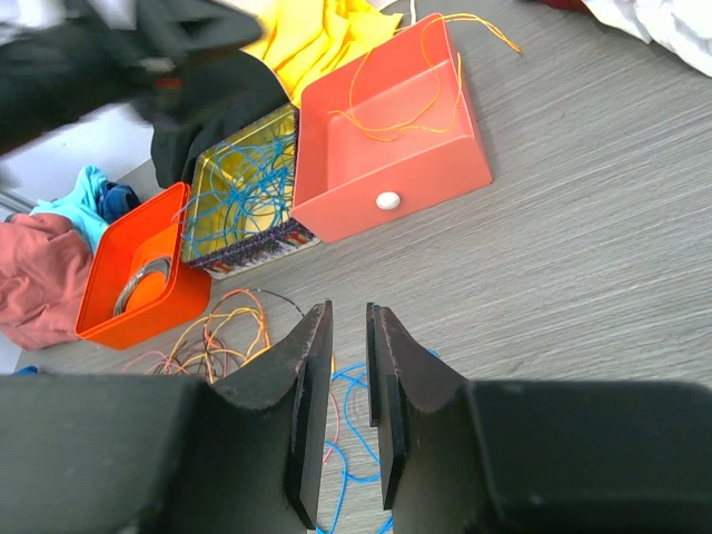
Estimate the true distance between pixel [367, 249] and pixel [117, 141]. ~0.607 m
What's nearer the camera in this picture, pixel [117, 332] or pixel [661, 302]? pixel [661, 302]
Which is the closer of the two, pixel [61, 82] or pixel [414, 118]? pixel [61, 82]
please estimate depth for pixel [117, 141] ~0.788 m
